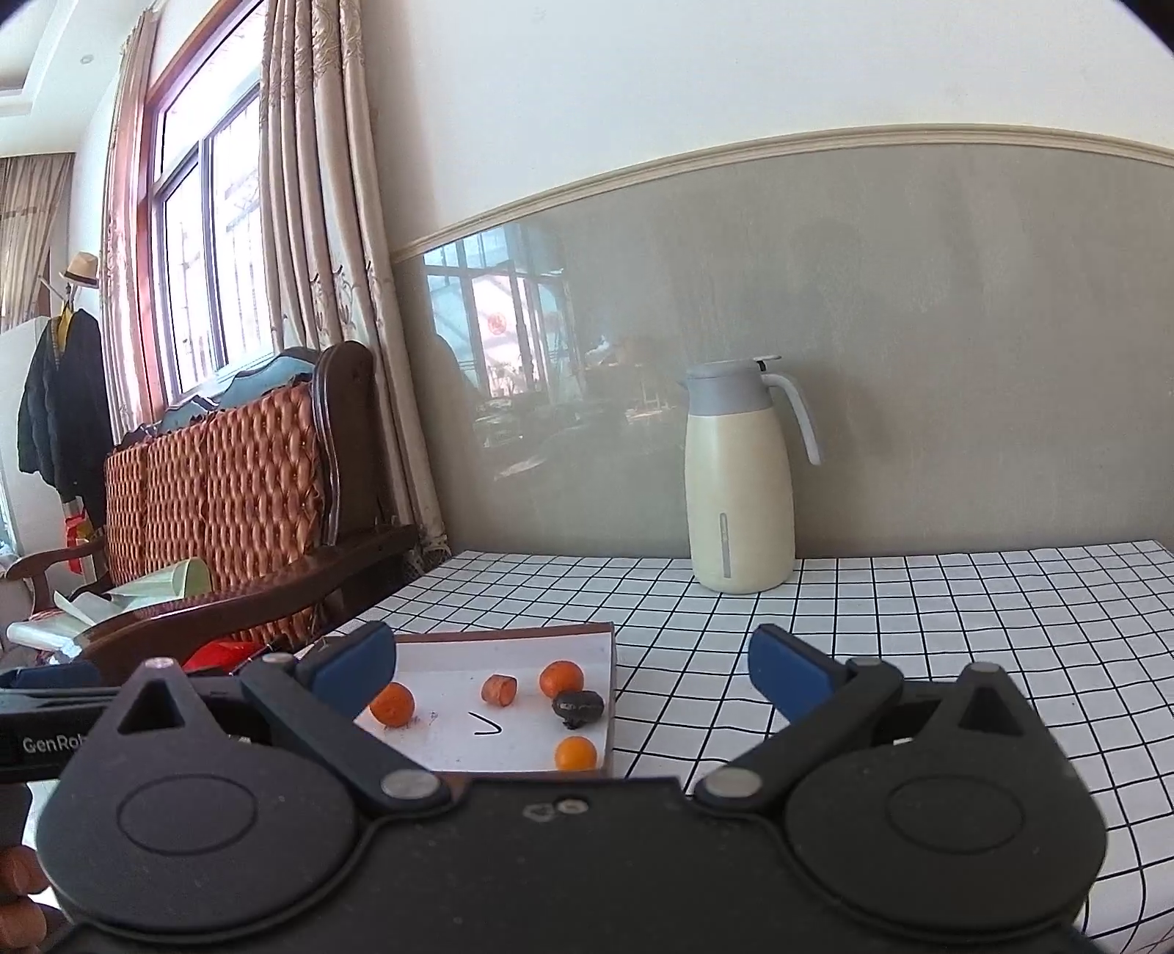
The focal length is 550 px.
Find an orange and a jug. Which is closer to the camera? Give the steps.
Orange: at (560, 677), depth ≈ 46.8 cm
Jug: at (739, 505), depth ≈ 60.0 cm
Depths: 46.8 < 60.0
Closer to the camera: orange
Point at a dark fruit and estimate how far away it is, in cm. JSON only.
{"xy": [580, 707], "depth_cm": 42.8}
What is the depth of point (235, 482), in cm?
97.5
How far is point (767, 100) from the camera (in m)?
0.568
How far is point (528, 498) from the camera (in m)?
0.904
